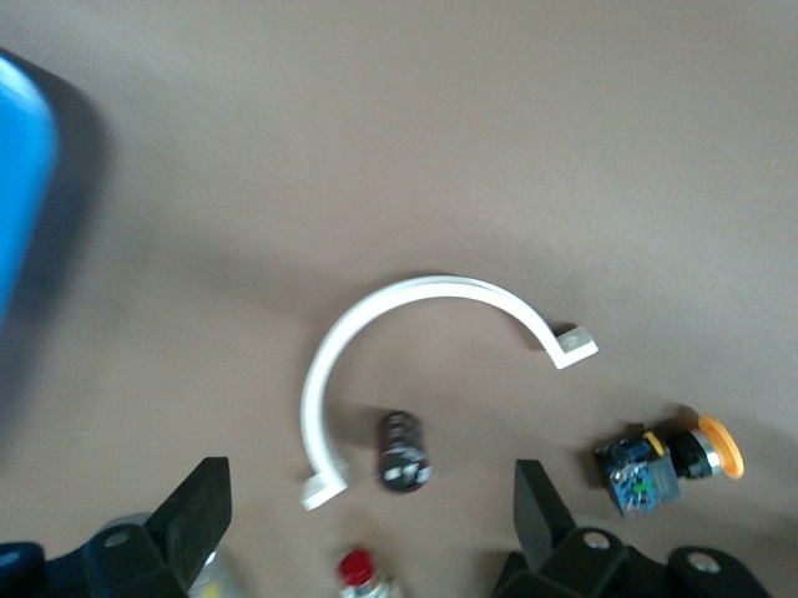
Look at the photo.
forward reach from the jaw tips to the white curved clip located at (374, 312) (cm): 10.6
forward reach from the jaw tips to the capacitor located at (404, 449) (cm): 9.9
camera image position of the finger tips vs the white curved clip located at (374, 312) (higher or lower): lower
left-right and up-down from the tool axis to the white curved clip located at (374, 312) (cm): 0.5 to the left, then 4.9 up
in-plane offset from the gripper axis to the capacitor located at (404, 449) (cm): 1.1 to the right, then 2.6 down
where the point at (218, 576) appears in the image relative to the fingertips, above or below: below
